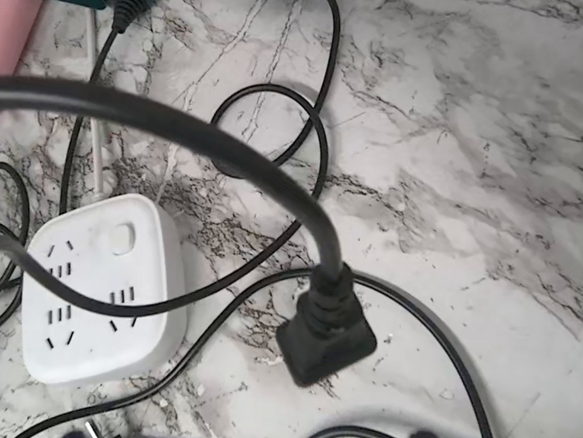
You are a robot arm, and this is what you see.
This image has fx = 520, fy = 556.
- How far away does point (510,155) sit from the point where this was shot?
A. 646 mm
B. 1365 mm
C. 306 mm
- C.
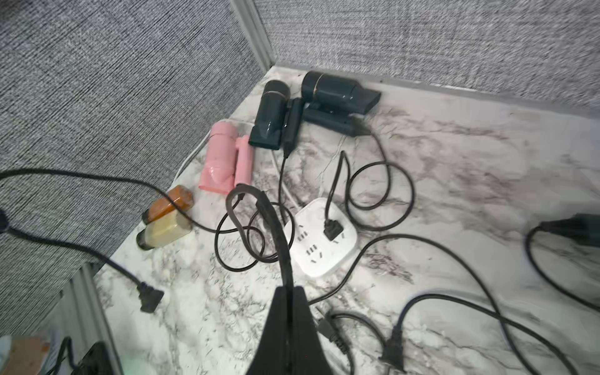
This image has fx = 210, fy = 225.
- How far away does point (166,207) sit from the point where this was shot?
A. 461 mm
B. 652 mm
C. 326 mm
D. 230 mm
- A.
